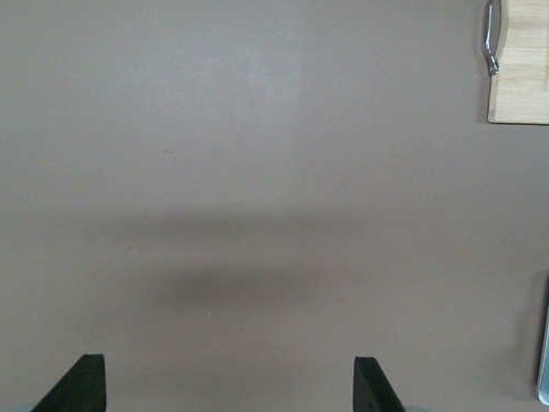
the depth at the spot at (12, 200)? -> It's roughly 51.2 cm from the lens.
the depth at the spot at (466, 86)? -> It's roughly 54.6 cm from the lens.
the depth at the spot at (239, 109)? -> It's roughly 52.2 cm from the lens.
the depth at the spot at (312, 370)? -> It's roughly 59.6 cm from the lens.
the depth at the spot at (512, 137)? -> It's roughly 56.5 cm from the lens.
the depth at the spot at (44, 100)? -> It's roughly 49.6 cm from the lens.
